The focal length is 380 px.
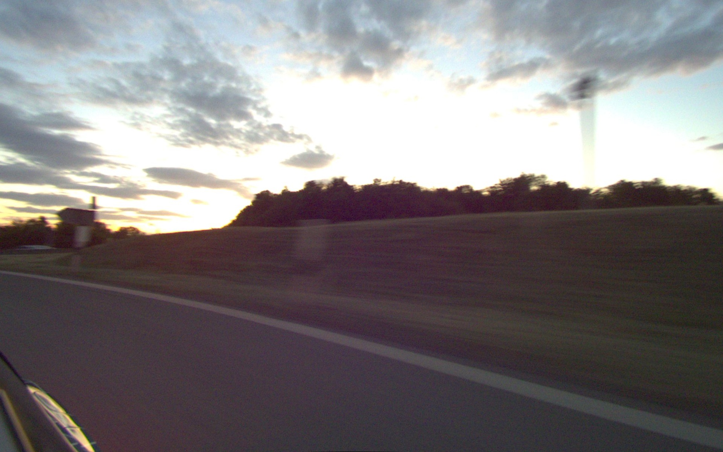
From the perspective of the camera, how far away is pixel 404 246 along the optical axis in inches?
420

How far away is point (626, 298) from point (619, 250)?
201cm

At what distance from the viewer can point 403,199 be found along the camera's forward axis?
7402 centimetres

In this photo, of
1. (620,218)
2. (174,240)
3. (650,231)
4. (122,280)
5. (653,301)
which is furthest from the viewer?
(174,240)

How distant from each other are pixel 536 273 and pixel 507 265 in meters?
0.78

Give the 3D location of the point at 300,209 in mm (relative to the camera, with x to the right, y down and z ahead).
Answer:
(-11316, -2886, 76558)

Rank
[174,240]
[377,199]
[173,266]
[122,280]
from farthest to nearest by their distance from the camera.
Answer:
[377,199] → [174,240] → [173,266] → [122,280]

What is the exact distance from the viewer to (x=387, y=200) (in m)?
75.7

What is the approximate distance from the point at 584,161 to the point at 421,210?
167 ft

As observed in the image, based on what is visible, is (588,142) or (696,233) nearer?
(696,233)

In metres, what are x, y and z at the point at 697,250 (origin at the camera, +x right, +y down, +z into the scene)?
(6.54, 0.48, 7.19)

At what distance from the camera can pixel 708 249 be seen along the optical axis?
23.3 ft

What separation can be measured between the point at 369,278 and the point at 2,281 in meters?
11.4

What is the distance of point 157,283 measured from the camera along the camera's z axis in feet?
33.1

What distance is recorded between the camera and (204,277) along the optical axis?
1133cm

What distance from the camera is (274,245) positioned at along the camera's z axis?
13.2 meters

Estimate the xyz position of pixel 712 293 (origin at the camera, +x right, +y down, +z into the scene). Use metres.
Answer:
(5.62, 1.05, 5.92)

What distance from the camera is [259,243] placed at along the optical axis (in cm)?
1387

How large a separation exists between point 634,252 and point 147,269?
1474 cm

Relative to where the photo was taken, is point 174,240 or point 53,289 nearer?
point 53,289

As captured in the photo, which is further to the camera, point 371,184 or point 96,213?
point 371,184

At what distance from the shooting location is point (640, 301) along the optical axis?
608 centimetres

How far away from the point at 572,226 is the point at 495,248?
1.95m
